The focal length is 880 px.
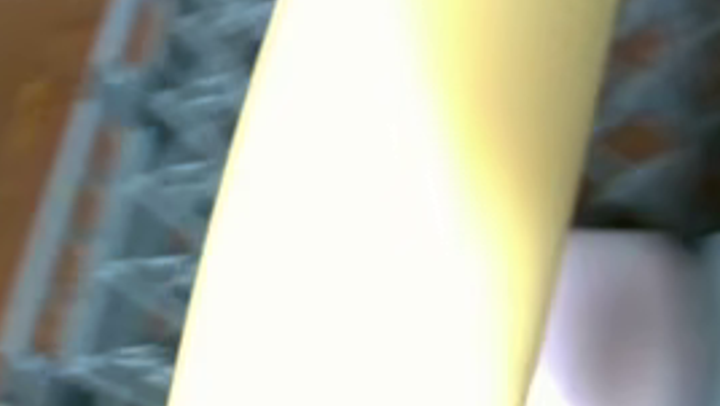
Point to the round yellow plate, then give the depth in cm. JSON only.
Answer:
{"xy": [393, 200], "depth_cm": 6.1}

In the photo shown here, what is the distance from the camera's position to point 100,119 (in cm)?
52.3

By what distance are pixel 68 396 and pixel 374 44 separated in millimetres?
471

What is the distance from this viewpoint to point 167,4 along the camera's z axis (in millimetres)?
574

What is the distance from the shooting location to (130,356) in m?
0.506

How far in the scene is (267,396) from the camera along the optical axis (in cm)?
5.9

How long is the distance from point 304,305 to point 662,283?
11.48 inches

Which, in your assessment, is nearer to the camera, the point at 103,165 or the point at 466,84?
the point at 466,84

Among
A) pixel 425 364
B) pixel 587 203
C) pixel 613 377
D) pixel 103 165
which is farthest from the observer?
pixel 103 165

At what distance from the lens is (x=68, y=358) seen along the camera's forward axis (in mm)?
489

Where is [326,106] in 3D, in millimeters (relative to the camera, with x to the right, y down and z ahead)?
(-3, -7, 63)

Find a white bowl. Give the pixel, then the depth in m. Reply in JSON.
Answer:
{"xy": [611, 372], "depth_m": 0.315}

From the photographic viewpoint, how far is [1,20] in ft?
2.215

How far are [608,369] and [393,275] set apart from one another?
27.3 centimetres

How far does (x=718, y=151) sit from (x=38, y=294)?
1.170 feet

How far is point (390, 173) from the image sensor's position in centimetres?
6.1

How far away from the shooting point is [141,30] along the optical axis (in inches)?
21.91

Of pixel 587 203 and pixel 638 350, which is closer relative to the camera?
pixel 638 350

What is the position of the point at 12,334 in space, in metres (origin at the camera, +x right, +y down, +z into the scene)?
(-0.193, 0.073, 0.460)
